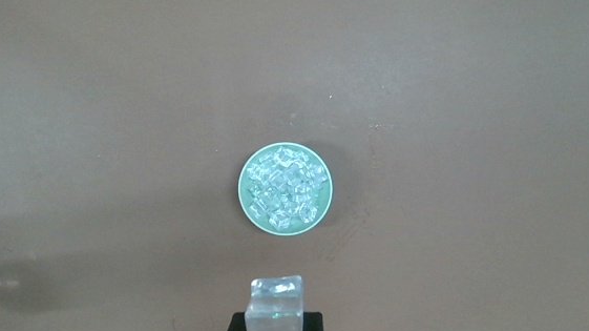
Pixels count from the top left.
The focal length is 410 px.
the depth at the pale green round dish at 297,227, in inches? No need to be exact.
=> ~23 in
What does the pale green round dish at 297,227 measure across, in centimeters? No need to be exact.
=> ~13 cm
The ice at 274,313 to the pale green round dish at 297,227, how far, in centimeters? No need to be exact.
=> ~45 cm
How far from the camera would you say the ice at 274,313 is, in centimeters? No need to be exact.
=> ~15 cm
